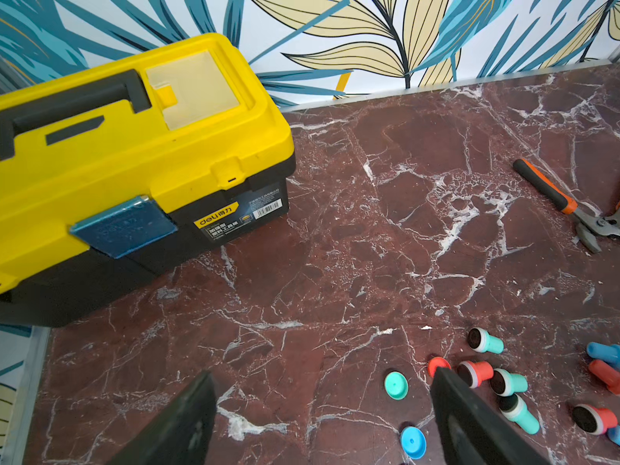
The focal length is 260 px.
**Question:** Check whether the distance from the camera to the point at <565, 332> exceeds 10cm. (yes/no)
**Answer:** yes

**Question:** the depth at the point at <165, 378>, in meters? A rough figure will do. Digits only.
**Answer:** 0.32

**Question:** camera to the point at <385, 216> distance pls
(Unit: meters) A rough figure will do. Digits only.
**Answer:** 0.40

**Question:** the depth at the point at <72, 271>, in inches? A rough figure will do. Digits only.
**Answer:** 10

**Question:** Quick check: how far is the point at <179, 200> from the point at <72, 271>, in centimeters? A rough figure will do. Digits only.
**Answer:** 12

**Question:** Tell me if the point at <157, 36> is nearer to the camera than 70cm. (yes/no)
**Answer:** yes

